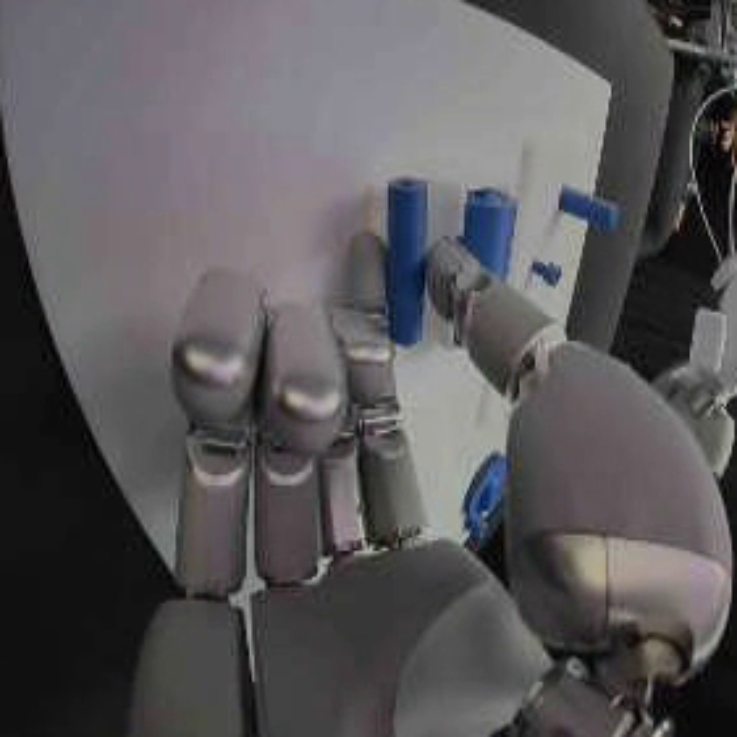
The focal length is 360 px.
Please verify whether the lens is less than 50 cm from pixel (565,150).
1) Yes 2) No
1

What margin of depth does pixel (583,326) have over pixel (423,3)?
1) 9.7 cm 2) 5.5 cm 3) 30.0 cm 4) 17.0 cm
3

Which of these is closer to the viewer: pixel (127,166) or pixel (281,226)?
1) pixel (281,226) 2) pixel (127,166)
2

Can you tell how far pixel (250,190) is from the camera?
1) 10.1 cm 2) 19.1 cm
1

If I'm looking through this camera, how far away is pixel (198,19)?
1) 31.3 cm 2) 7.2 cm 3) 15.0 cm
2

If you measured straight from pixel (250,190) to pixel (127,166) with a ruler, what would you get?
1) 3.7 cm 2) 1.6 cm 3) 1.1 cm 4) 2.5 cm
1

What's the spatial distance between pixel (565,150) and pixel (423,3)?
1) 25.0 cm 2) 15.7 cm
2

